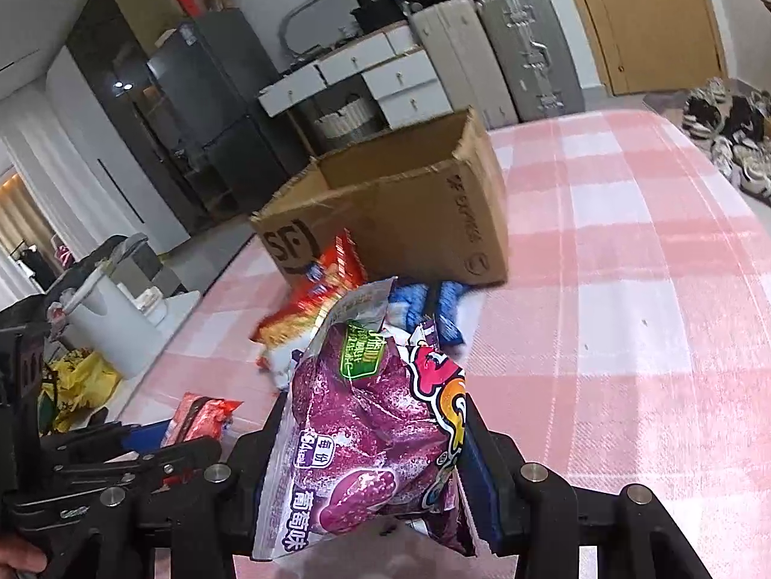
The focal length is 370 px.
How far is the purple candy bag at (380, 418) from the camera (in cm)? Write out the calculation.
Actual span ≈ 5.1 cm
Edge pixels: (282, 422), (465, 416)
Span in pixels = √((465 − 282)² + (422 − 416)²) = 183 px
Depth = focal length × actual span ÷ span in pixels = 370 × 5.1 ÷ 183 = 10.3 cm
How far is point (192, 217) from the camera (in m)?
3.363
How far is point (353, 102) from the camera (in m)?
2.186
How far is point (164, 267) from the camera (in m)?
2.023
